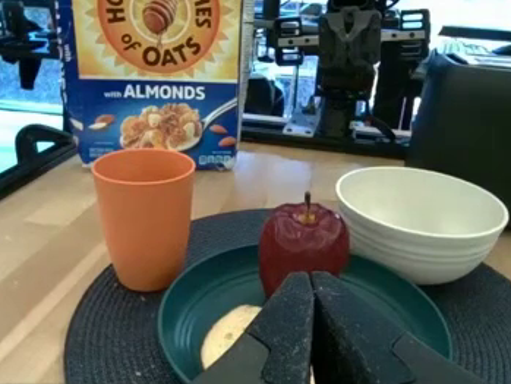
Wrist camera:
From the camera, which is not to the left of the other, the cup at (129, 189) or the red fruit at (305, 233)?
=> The red fruit
In a Ken Burns effect going from the cup at (129, 189) to the red fruit at (305, 233), does the view drift right or left?
=> Right
